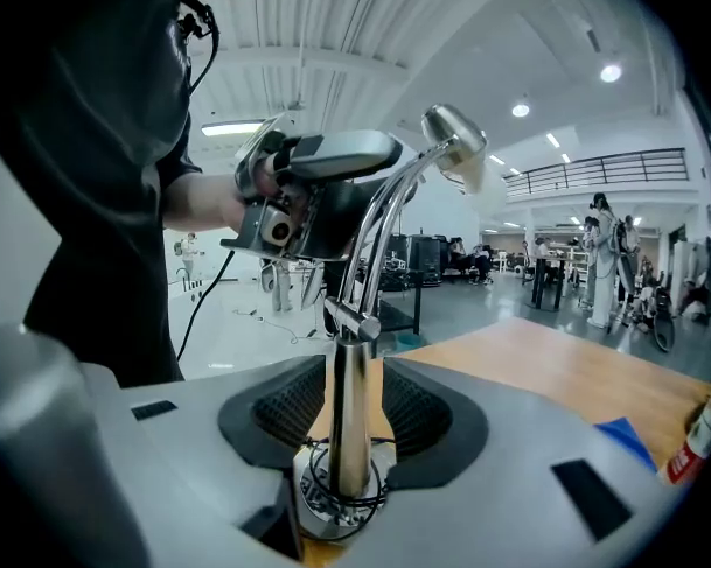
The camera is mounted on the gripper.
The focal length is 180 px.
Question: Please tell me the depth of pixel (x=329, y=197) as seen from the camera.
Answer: About 6.0 inches

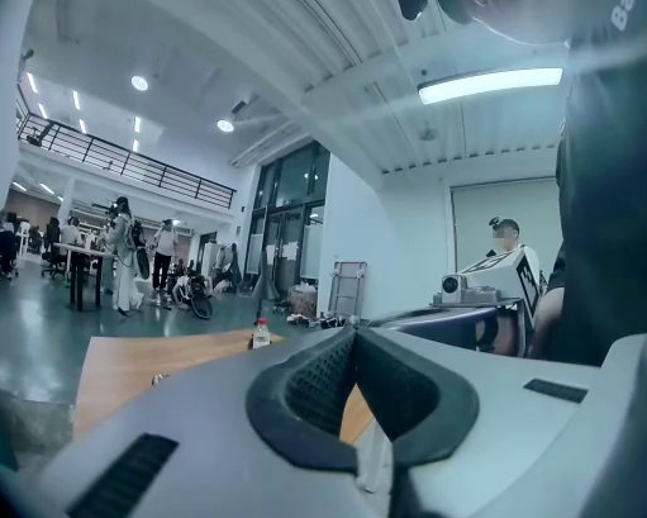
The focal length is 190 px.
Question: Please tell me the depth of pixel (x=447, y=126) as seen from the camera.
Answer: About 62.5 inches

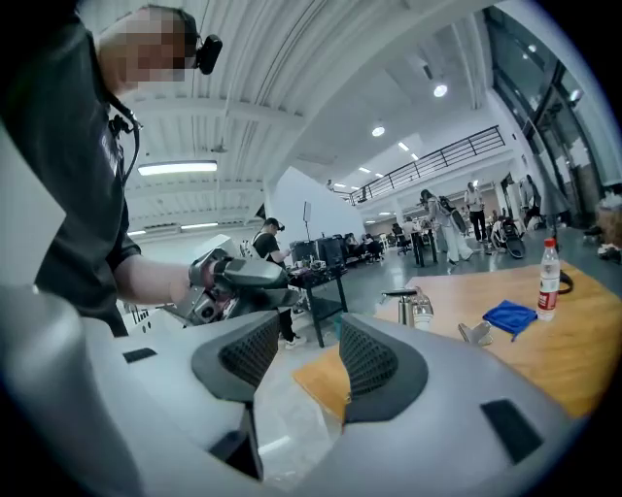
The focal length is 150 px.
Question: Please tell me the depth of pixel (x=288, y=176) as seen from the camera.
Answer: About 136.9 inches

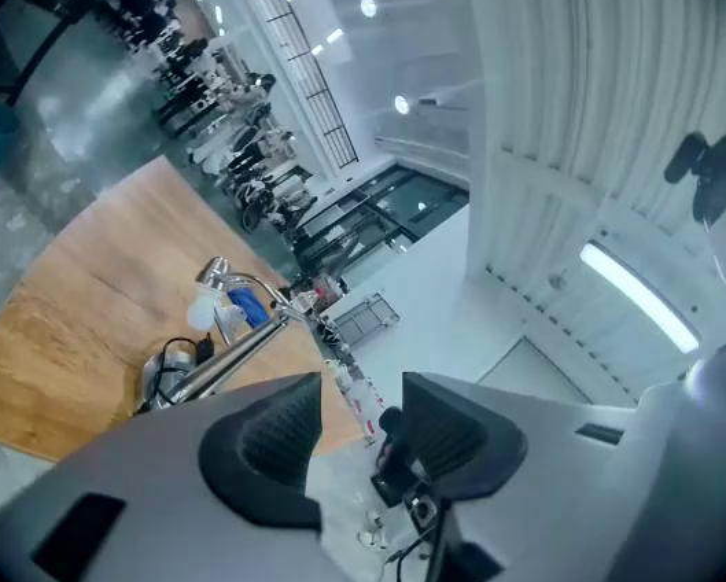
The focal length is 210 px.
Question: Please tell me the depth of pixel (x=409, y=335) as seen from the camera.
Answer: About 114.6 inches

